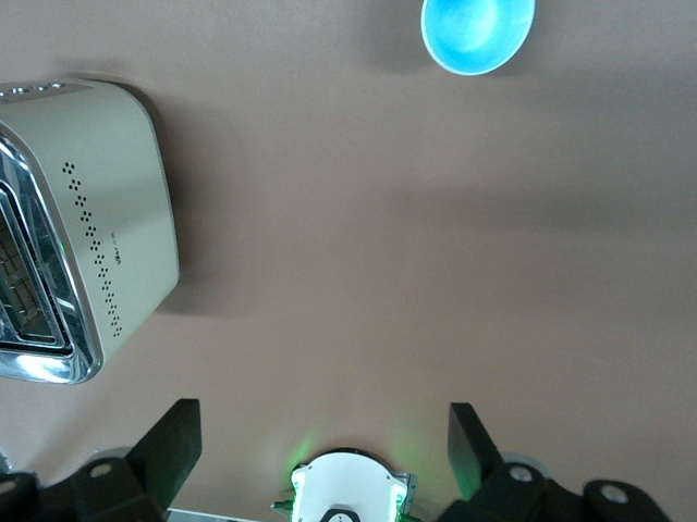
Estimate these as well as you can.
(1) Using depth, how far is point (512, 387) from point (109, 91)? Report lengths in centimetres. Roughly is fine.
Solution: 57 cm
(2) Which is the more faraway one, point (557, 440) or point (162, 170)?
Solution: point (557, 440)
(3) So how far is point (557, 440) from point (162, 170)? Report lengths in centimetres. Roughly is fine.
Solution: 63 cm
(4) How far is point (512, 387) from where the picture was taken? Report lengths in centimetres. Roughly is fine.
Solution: 56 cm
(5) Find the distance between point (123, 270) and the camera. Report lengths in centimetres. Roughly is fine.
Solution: 39 cm
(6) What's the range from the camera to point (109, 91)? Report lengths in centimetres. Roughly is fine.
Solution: 39 cm
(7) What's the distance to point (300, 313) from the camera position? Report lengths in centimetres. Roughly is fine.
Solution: 54 cm
